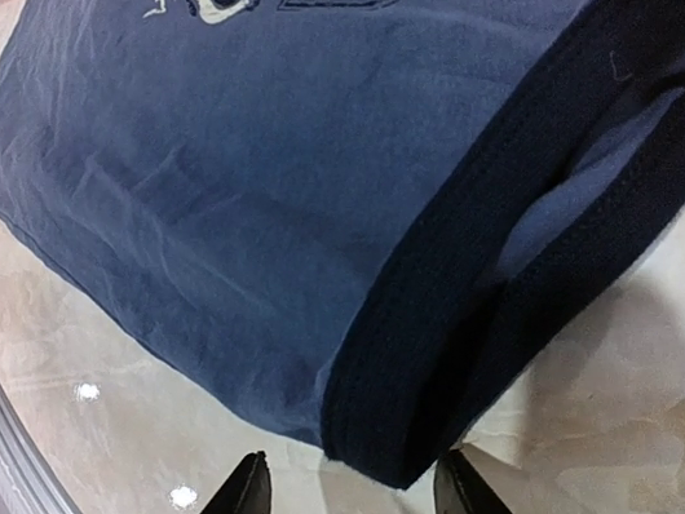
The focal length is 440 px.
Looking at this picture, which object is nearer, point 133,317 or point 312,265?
point 312,265

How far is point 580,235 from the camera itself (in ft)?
0.240

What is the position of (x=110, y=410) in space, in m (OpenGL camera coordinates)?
(-0.106, -0.071, -0.175)

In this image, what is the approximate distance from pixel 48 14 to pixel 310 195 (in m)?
0.312

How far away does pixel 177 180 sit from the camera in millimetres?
149

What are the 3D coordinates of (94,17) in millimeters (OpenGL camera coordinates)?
(-147, 140, -205)

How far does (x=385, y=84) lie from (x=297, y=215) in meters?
0.043

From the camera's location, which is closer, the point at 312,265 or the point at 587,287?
the point at 587,287

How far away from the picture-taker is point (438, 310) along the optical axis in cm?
7.2

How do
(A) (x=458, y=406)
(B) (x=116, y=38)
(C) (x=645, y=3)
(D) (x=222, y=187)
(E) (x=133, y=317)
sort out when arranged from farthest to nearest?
(B) (x=116, y=38)
(E) (x=133, y=317)
(D) (x=222, y=187)
(A) (x=458, y=406)
(C) (x=645, y=3)

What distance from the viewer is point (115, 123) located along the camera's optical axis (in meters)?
0.178

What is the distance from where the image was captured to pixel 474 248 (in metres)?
0.073

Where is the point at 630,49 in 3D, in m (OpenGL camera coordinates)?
(0.053, 0.038, -0.063)

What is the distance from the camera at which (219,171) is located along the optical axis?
0.456 feet

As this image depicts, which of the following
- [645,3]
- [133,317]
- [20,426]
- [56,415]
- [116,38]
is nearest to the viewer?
[645,3]

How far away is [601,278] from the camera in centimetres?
7.7

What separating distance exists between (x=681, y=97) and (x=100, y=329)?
221mm

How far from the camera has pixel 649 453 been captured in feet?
0.249

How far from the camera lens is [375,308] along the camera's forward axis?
75 mm

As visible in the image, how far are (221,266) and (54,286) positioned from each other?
0.143 metres

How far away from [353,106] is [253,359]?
0.256 ft

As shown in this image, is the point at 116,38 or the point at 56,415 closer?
the point at 116,38

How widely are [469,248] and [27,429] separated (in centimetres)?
31.7
